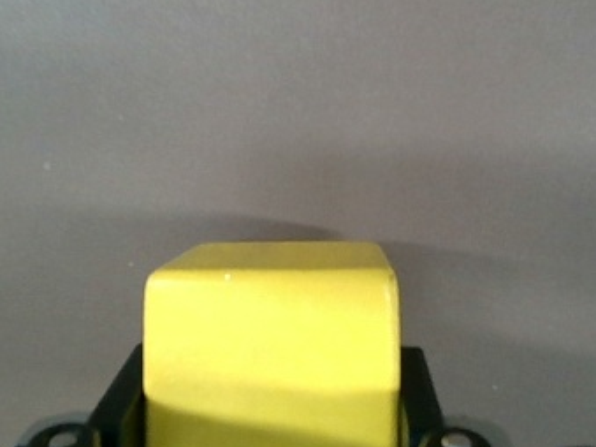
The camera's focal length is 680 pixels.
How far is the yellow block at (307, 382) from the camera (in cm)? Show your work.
Physical size ≈ 5.0 cm
Edge pixels: (145, 382), (398, 382)
Size in the image = 398 − 145 = 253 px
Depth = focal length × physical size / size in the image = 680 × 5.0 / 253 = 13.4 cm
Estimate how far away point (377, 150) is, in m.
0.191
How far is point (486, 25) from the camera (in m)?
0.186
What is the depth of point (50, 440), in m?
0.115
